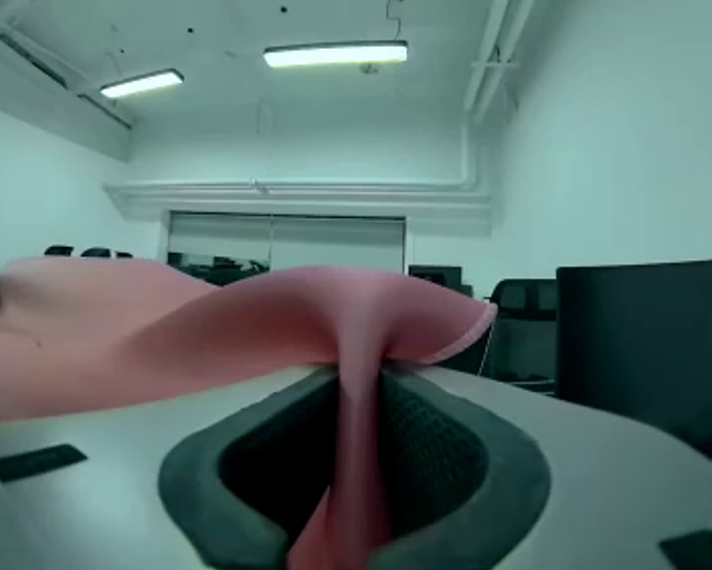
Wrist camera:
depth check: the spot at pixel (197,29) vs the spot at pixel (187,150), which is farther the spot at pixel (187,150)
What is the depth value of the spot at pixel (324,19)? 2.04 m
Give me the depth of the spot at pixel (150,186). 3.41 m
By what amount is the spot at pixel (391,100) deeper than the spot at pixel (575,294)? 2.82 m
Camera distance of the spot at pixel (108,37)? 2.09 m
